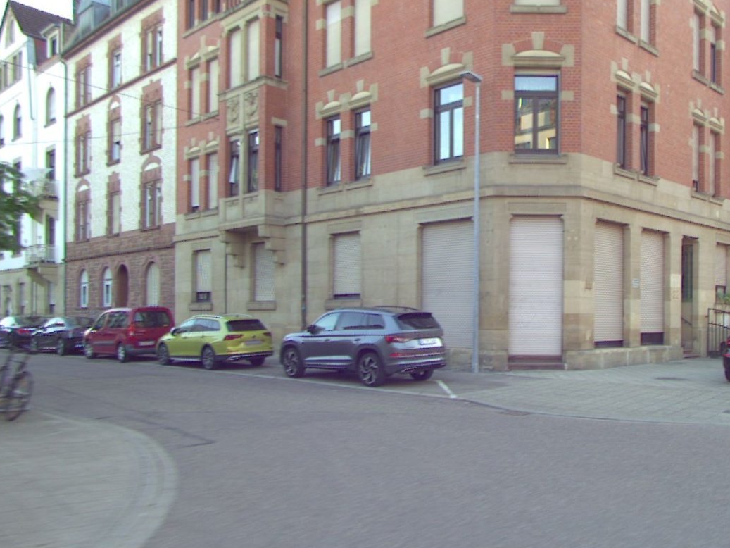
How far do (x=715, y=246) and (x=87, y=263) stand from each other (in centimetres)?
2862

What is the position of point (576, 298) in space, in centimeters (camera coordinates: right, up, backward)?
(529, -59, -1725)

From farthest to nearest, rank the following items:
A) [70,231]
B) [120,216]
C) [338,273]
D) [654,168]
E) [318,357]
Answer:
[70,231] → [120,216] → [338,273] → [654,168] → [318,357]

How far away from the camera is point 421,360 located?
14.8 metres

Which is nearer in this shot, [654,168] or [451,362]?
[451,362]

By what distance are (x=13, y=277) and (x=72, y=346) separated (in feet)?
63.5

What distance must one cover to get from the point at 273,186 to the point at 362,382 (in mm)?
9957

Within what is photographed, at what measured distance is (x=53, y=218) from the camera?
128 feet

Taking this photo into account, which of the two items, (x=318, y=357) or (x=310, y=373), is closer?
(x=318, y=357)

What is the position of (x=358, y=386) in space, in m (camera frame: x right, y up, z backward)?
(-0.14, -2.34, -15.02)

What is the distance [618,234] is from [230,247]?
1313cm

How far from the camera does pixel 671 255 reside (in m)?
20.7

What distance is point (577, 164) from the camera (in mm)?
17434

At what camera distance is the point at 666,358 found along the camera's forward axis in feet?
65.5

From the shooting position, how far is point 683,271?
21.1m

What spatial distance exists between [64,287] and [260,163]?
1963 cm

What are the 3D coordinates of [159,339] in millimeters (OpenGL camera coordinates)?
(-6344, -1945, -21857)

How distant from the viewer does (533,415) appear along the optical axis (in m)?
10.7

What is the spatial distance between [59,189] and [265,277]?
19.5 metres

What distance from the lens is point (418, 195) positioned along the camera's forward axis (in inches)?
756

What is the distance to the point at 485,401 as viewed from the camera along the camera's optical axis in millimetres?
12491

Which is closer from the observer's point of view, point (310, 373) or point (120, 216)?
point (310, 373)

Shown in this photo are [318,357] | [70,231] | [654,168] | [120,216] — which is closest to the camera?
[318,357]
